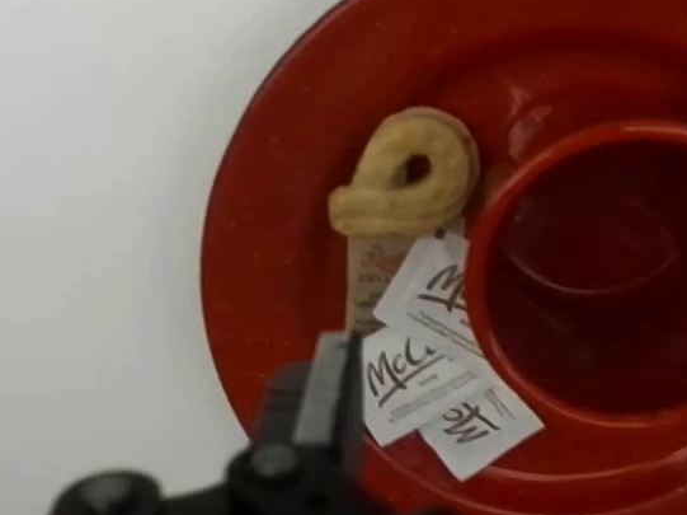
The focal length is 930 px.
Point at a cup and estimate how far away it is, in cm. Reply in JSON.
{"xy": [636, 262], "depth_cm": 33.3}
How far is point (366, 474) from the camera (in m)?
0.376
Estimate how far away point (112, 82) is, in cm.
32.5
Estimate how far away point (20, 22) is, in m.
0.319
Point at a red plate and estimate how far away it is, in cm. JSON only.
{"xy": [615, 10], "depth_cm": 29.7}
